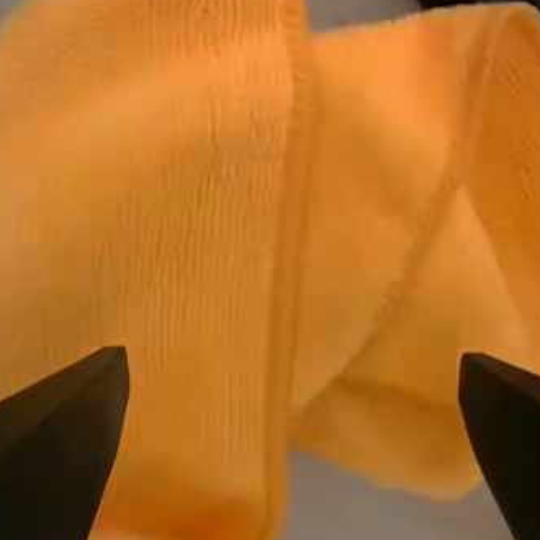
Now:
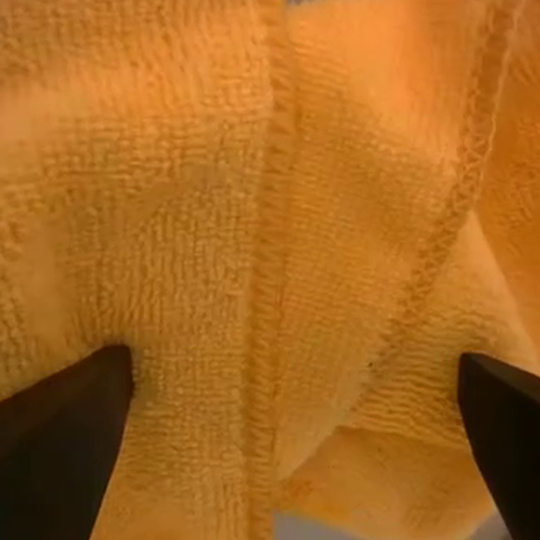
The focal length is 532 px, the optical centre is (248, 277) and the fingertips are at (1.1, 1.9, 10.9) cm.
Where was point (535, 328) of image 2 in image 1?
[531, 303]
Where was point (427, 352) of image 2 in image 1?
[424, 315]
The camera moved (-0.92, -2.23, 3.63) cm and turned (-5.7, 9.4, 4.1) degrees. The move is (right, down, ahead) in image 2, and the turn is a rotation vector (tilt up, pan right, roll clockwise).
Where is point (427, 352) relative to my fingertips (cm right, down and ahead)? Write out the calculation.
In image 1: (424, 315)
Lens distortion: small
With the camera's turn undone = (424, 315) rotated by (5.7, -9.4, -4.1) degrees = (332, 252)
Disparity in y = 252 - 352 = -100 px
Pixels from centre = 252 - 277 = -25 px
Depth = (focal length * move down - pixels from centre * move ahead) / disparity = (532 * (-2.23) - (-25) * 3.63) / (-100) = (-1186.36 - (-90.75)) / (-100) = -1095.61 / (-100) = 11.0 cm
Right of the camera = (x - centre x) * depth / focal length = (427 - 248) * 11.0 / 532 = 3.7 cm
Down from the camera = (y - centre y) * depth / focal length = (352 - 277) * 11.0 / 532 = 1.6 cm
Offset = (right, down, depth) - fingertips = (3.7, 1.6, 11.0) - (1.1, 1.9, 10.9) = (2.6, -0.3, 0.1) cm
Between the fingers? maybe
